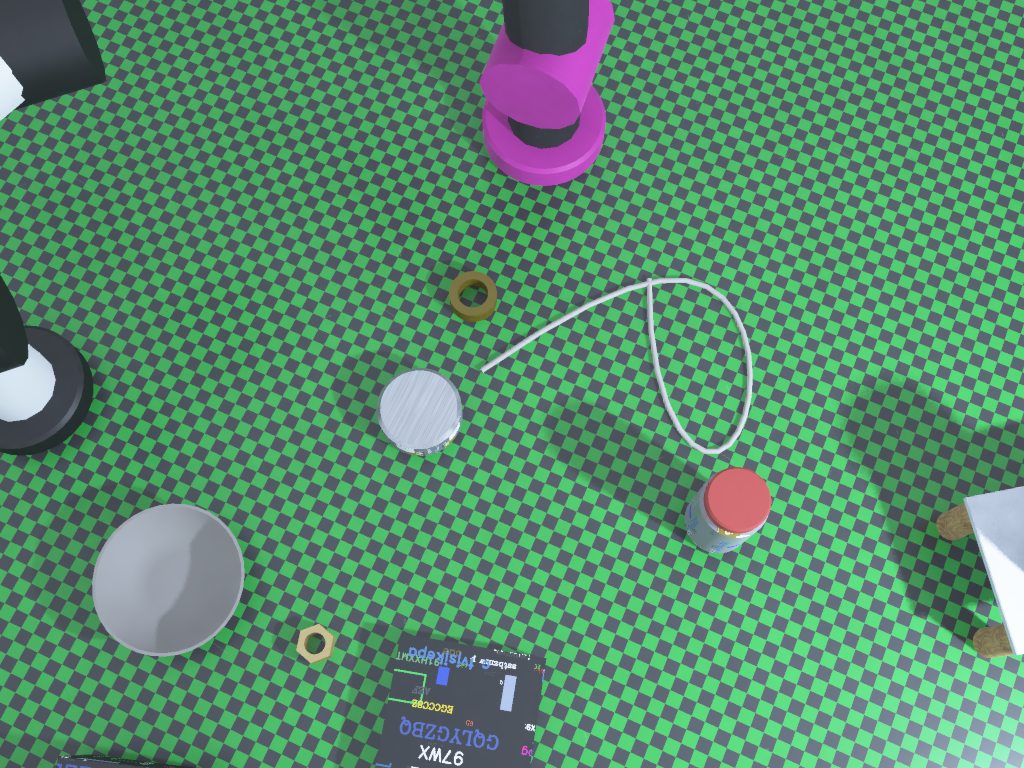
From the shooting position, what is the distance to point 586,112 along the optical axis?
1.200 meters

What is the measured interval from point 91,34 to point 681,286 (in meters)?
0.620

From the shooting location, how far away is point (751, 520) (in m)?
0.982

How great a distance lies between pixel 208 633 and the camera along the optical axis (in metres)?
1.039

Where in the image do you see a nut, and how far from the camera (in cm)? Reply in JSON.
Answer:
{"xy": [306, 637], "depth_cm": 105.0}

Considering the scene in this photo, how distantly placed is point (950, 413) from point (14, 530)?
37.59 inches

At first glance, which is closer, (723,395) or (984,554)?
(984,554)

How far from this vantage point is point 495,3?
4.209 ft

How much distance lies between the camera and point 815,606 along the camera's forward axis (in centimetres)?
107.5

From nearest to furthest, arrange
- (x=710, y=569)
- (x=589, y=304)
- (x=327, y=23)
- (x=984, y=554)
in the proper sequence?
1. (x=984, y=554)
2. (x=710, y=569)
3. (x=589, y=304)
4. (x=327, y=23)

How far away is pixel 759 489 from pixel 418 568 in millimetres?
340

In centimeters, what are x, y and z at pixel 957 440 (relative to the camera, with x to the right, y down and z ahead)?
(45.5, 5.8, 112.6)

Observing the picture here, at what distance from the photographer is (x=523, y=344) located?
1151 millimetres

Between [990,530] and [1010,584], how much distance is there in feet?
0.166

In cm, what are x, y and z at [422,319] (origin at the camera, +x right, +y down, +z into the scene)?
(-9.5, -6.8, 116.5)

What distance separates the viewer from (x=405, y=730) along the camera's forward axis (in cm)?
101.5

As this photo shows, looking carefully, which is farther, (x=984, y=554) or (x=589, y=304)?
(x=589, y=304)

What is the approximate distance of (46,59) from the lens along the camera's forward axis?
2.796ft
